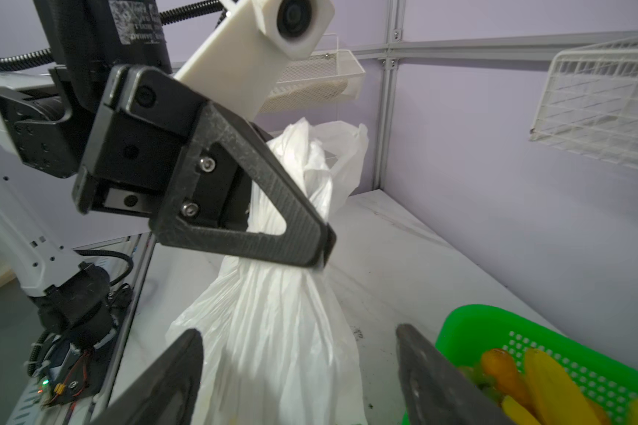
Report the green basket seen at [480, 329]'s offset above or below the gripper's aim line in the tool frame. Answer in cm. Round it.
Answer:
Down: 22 cm.
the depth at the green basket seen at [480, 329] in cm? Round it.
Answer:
~34 cm.
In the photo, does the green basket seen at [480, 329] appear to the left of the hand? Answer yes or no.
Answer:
No.
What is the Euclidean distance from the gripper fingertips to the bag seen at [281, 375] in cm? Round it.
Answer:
~1 cm.
